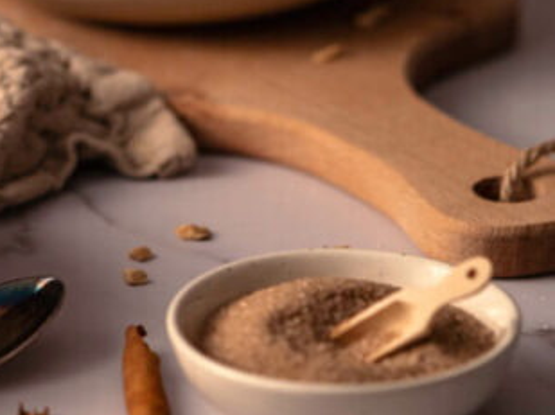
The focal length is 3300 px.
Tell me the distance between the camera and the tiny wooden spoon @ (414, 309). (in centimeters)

90.2

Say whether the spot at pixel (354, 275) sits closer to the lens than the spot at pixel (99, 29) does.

yes

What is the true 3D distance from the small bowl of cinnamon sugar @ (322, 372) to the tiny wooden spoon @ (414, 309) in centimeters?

3.3

